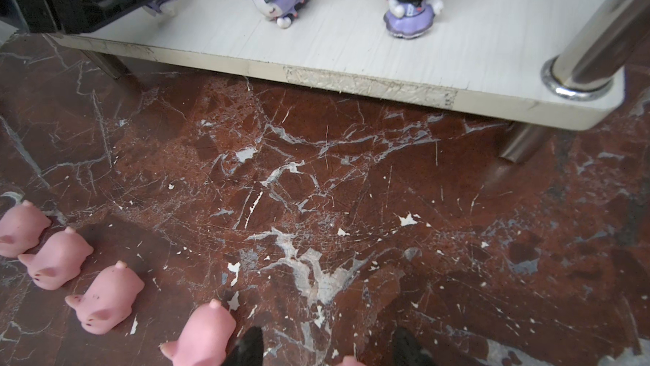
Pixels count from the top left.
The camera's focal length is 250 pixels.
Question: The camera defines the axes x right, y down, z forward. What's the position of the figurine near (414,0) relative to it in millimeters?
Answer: (53, -107, 143)

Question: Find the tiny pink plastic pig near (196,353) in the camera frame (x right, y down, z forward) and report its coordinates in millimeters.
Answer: (-79, 90, 153)

